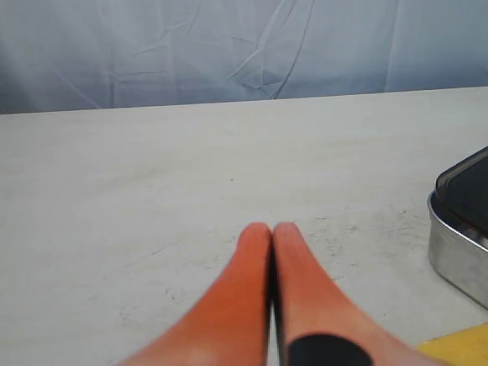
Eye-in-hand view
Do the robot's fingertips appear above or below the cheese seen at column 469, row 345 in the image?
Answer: above
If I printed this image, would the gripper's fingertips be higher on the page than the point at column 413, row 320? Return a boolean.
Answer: true
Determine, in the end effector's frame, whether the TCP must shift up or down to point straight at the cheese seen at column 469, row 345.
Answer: down
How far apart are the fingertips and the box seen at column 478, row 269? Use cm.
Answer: approx. 25.6 centimeters
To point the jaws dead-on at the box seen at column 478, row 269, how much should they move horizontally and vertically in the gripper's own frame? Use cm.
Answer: right 15.6 centimeters, down 12.5 centimeters
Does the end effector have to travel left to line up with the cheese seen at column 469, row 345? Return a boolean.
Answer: false
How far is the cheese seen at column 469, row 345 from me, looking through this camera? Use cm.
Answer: approx. 27.4 centimeters
